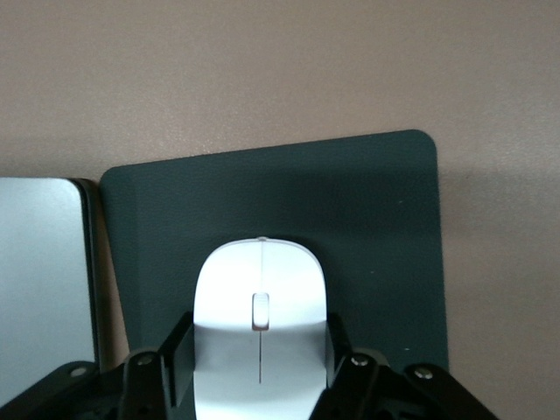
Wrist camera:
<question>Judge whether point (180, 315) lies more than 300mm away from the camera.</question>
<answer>No.</answer>
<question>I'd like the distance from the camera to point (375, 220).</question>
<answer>Depth: 162mm.</answer>
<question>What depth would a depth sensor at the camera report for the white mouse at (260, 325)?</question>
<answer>Around 144mm.</answer>
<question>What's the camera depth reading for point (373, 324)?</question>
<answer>Point (373, 324) sits about 169mm away.</answer>
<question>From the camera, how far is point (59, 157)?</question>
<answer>Depth: 166mm.</answer>
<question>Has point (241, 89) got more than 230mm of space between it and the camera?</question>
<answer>No.</answer>
